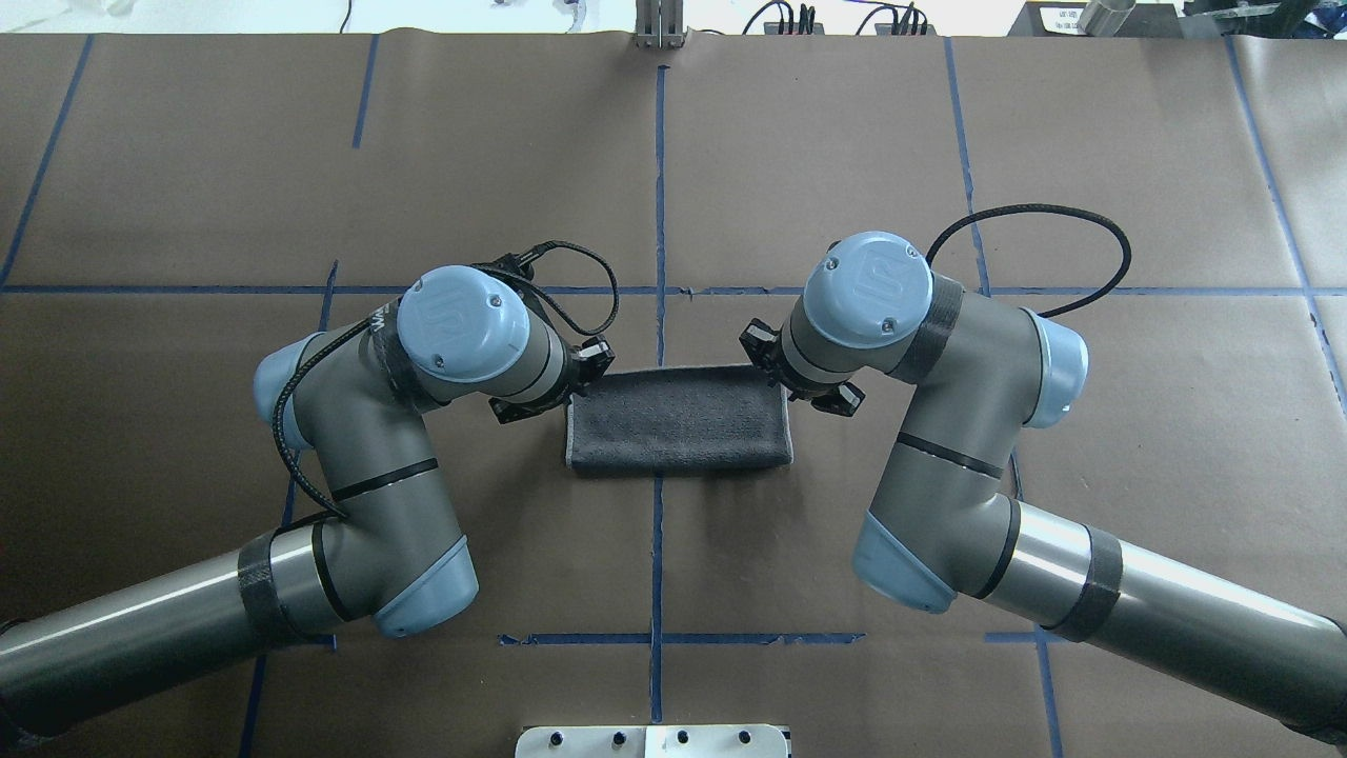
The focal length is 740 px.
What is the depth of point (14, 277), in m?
0.893
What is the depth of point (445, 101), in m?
0.995
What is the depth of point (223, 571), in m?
0.487
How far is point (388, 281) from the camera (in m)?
0.896
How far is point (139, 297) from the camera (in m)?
0.890
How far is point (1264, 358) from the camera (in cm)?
87.0
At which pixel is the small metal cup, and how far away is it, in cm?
(1100, 18), 107.6 cm
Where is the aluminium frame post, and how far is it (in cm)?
(659, 24), 99.2 cm
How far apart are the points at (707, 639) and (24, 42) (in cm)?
122.5
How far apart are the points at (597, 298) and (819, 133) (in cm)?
37.8
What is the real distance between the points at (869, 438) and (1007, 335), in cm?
35.6
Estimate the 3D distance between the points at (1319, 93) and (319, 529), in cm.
134.7
